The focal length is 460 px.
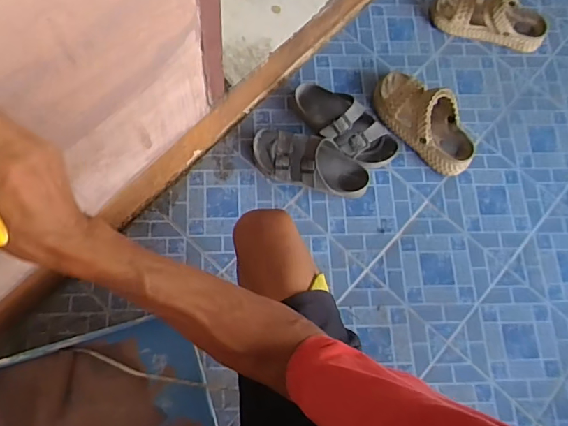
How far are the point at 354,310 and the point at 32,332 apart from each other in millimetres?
601

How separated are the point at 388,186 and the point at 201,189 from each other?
1.269 ft

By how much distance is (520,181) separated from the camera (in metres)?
1.039

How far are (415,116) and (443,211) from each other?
0.207 meters

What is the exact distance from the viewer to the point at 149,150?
0.776 m

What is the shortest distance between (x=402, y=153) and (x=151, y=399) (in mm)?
690

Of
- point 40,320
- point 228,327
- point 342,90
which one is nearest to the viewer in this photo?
point 228,327

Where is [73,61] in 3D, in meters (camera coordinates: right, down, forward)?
(-0.231, -0.167, 0.492)

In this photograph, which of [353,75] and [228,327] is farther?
[353,75]

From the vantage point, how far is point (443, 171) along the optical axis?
99.7cm

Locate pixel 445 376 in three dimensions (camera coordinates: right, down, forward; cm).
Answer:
(29.9, 30.6, 88.8)

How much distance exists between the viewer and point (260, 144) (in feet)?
3.114

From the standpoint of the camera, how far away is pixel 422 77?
1082 mm

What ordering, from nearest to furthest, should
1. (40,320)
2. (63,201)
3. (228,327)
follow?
(63,201), (228,327), (40,320)

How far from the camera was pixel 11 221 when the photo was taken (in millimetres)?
300

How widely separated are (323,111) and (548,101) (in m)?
0.527

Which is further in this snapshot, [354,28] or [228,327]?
[354,28]

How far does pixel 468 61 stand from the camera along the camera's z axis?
1116mm

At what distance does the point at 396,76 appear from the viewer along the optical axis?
1.033 metres

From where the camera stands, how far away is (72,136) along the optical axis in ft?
1.901

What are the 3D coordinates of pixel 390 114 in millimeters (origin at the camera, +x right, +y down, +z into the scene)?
(222, -207, 996)

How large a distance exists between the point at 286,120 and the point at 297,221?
229 millimetres

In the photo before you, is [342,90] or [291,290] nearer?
[291,290]
